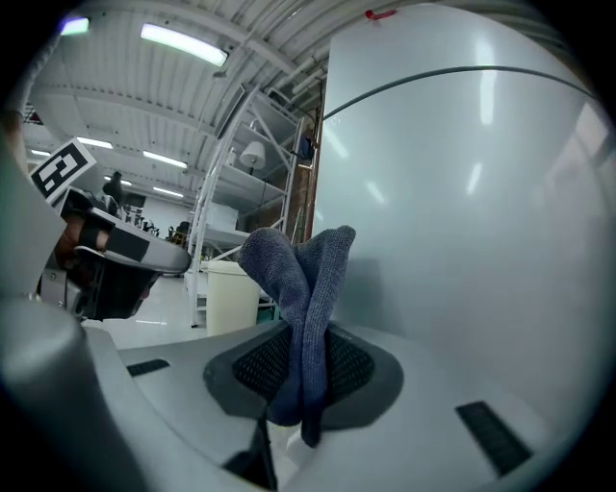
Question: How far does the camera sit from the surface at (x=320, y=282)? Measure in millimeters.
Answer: 96 millimeters

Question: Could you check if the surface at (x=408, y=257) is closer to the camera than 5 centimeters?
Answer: No

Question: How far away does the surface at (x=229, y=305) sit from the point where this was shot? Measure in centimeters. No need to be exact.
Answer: 60 centimeters

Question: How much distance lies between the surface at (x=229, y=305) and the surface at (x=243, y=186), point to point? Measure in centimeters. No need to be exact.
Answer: 90 centimeters

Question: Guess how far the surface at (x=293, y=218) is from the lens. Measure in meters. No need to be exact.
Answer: 1.20 meters

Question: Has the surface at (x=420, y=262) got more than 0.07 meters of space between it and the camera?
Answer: Yes

